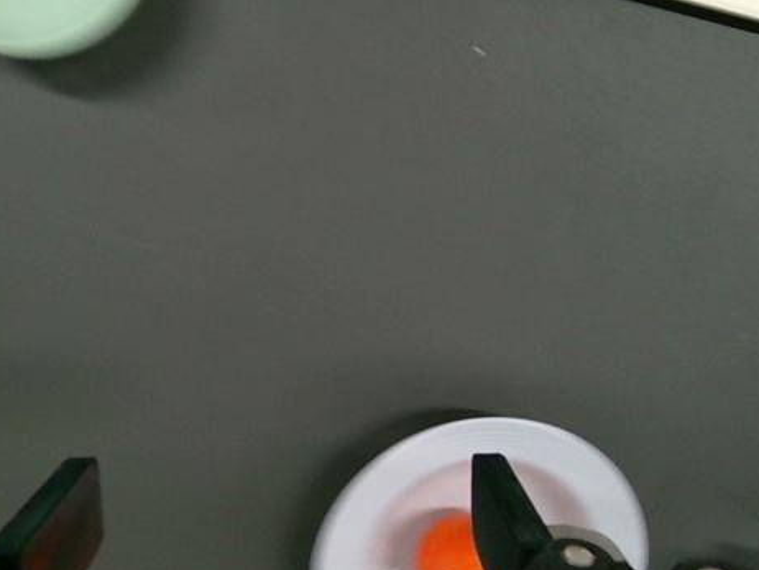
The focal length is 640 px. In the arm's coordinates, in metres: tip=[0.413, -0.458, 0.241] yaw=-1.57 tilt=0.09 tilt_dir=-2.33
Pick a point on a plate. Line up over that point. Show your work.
Plate: at (372, 544)
Spot straight below the gripper: (287, 296)
Gap right in the image: about 0.050 m
Gap up in the image: about -0.164 m
Image right, in the arm's axes = (cos(yaw), sin(yaw)) = (cos(-1.57), sin(-1.57)) = (0.001, -1.000)
Image up, in the arm's axes = (-sin(yaw), cos(yaw)) = (1.000, 0.001)
Move = gap right * image right + gap up * image up = 0.050 * (0.001, -1.000) + (-0.164) * (1.000, 0.001) = (-0.164, -0.050) m
New position = tip + move = (0.413, -0.458) + (-0.164, -0.050) = (0.249, -0.508) m
Distance to move = sqrt((-0.164)^2 + (-0.050)^2) = 0.171 m
Lined up already (within 0.02 m)? 0.171 >= 0.02, so no
